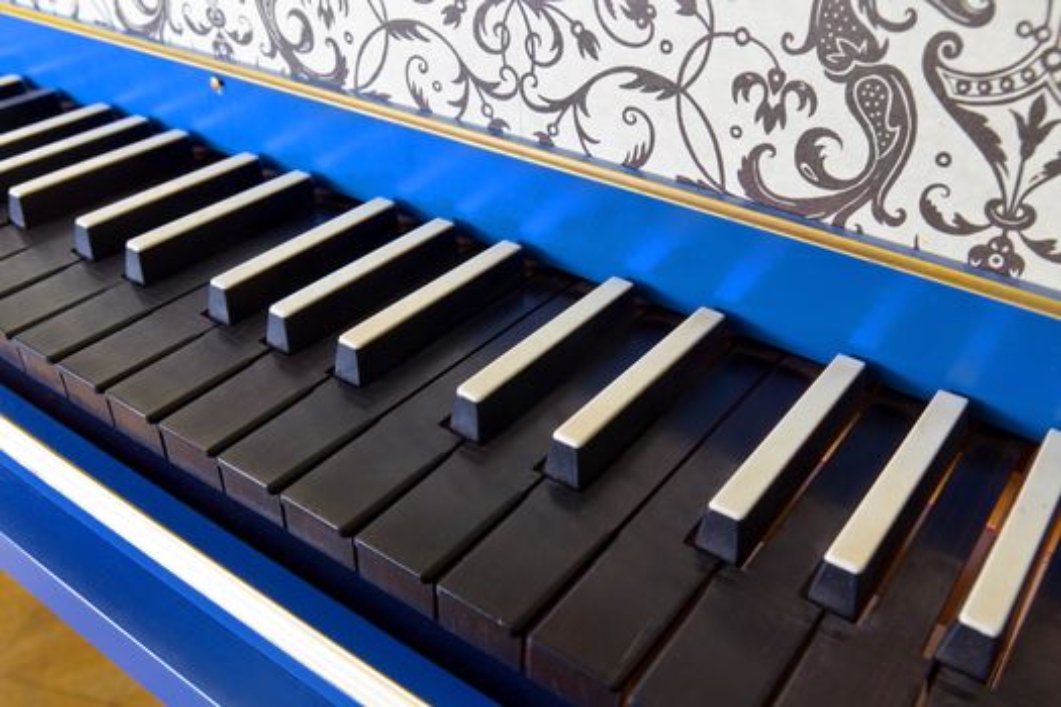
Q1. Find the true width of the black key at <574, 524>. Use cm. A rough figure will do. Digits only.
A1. 2

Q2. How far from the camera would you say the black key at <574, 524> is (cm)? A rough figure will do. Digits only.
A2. 41

